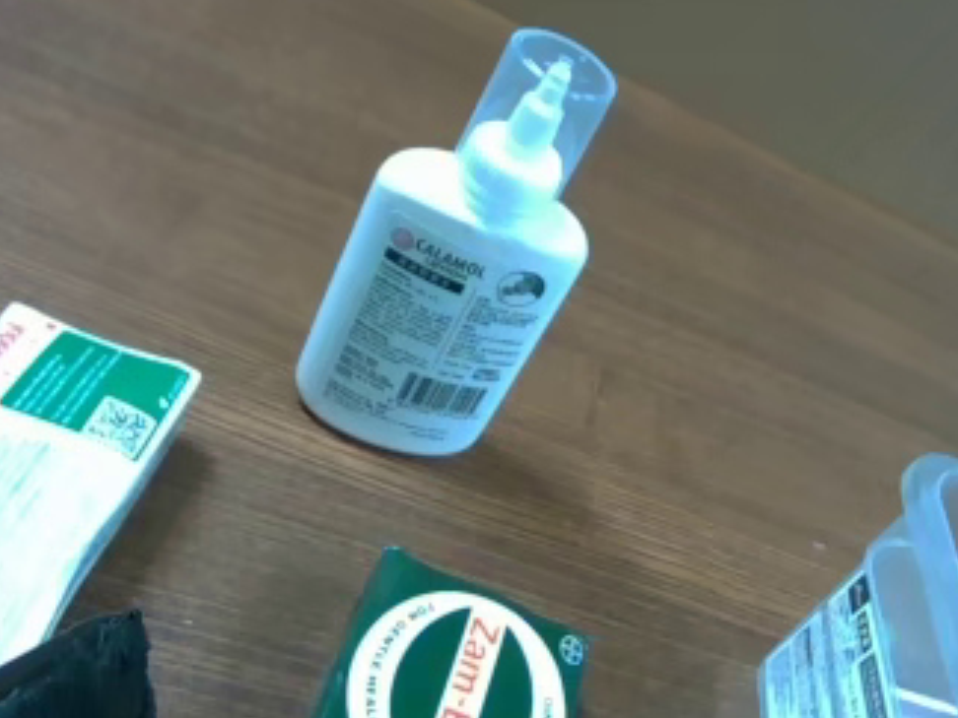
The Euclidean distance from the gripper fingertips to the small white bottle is 17.7 centimeters.
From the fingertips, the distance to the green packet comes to 15.2 centimeters.
